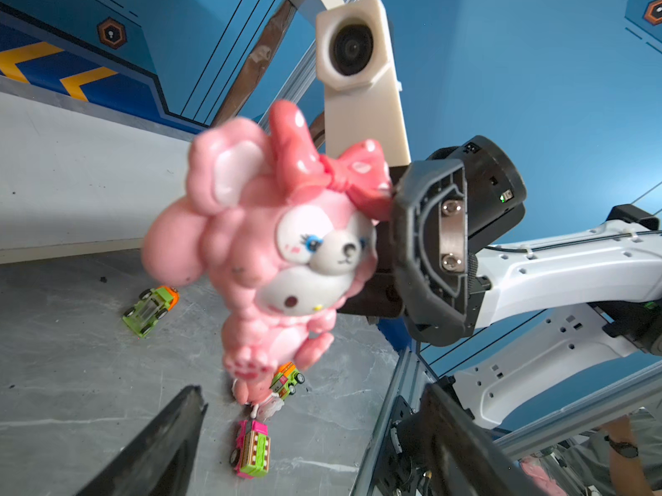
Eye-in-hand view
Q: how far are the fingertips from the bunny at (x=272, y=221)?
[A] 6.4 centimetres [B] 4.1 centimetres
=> A
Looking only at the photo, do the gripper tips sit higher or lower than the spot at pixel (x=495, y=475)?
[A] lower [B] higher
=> B
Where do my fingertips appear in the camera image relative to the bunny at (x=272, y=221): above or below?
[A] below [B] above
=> A
